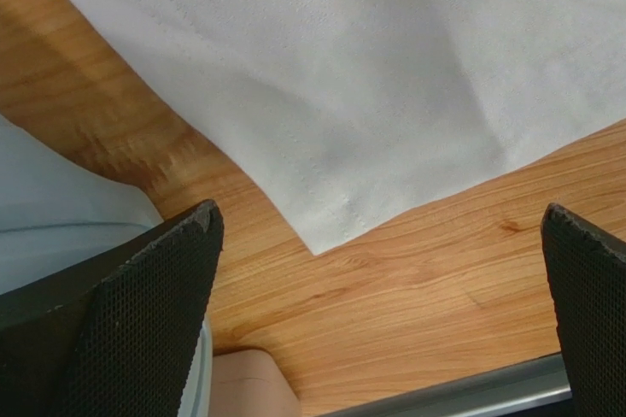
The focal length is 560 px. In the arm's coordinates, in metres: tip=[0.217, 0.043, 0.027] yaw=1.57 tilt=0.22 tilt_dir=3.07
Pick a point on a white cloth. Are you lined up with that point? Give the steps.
White cloth: at (403, 2)
Going straight down, the gripper lands at: (379, 160)
Error right in the picture ≈ 0.005 m
Error up in the picture ≈ 0.051 m
Picture right, in the arm's axes = (cos(yaw), sin(yaw)) = (cos(1.57), sin(1.57)) = (0.001, 1.000)
Picture up, in the arm's axes = (-sin(yaw), cos(yaw)) = (-1.000, 0.001)
Move = error right · picture right + error up · picture up = 0.005 · (0.001, 1.000) + 0.051 · (-1.000, 0.001) = (-0.051, 0.005) m
Goal = tip + move = (0.217, 0.043) + (-0.051, 0.005) = (0.166, 0.048) m
Distance to move = √((-0.051)² + 0.005²) = 0.051 m
Lined up (within 0.02 m)? 0.051 ≥ 0.02, so no
